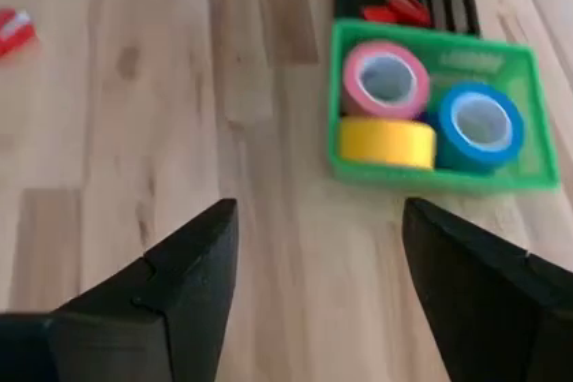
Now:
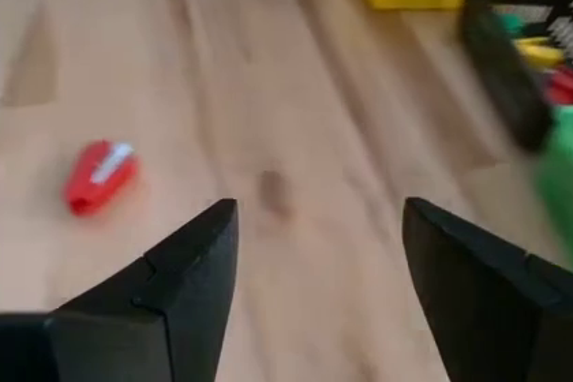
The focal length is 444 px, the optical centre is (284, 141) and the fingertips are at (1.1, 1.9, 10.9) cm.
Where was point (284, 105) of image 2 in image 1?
[160, 0]
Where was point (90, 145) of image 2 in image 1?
out of view
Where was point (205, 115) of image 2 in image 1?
[96, 0]
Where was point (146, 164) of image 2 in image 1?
[43, 30]
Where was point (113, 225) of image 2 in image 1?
[12, 68]
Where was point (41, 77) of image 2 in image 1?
out of view
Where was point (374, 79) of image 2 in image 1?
out of view
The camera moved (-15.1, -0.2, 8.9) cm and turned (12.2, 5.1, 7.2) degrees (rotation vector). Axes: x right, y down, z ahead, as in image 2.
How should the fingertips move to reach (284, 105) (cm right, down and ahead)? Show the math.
Same point in image 1: (160, 0)
Lens distortion: small
With the camera's turn undone = (160, 0) rotated by (-12.2, -5.1, -7.2) degrees = (111, 115)
Shift in x = 111 - 284 = -173 px
Pixels from centre = 111 - 284 = -173 px
Depth = (focal length × move right - pixels from centre × move ahead) / shift = (444 × (-15.1) - (-173) × 8.9) / (-173) = (-6704.4 - (-1539.7)) / (-173) = -5164.7 / (-173) = 29.9 cm
Right of the camera = (x - centre x) × depth / focal length = (284 - 284) × 29.9 / 444 = 0.0 cm
Down from the camera = (y - centre y) × depth / focal length = (105 - 141) × 29.9 / 444 = -2.4 cm
From the fingertips = (right, down, depth) - fingertips = (0.0, -2.4, 29.9) - (1.1, 1.9, 10.9) = (-1.1, -4.3, 19.0) cm
Is that point where the fingertips would close? no
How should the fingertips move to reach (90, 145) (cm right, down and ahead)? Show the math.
Same point in image 1: out of view, so can't triangulate
Estimated depth ≈ 25.8 cm
Right of the camera = (x - centre x) × depth / focal length = (90 - 284) × 25.8 / 444 = -11.3 cm
Down from the camera = (y - centre y) × depth / focal length = (145 - 141) × 25.8 / 444 = 0.2 cm
From the fingertips = (right, down, depth) - fingertips = (-11.3, 0.2, 25.8) - (1.1, 1.9, 10.9) = (-12.4, -1.7, 14.9) cm
Is that point where the fingertips would close? no
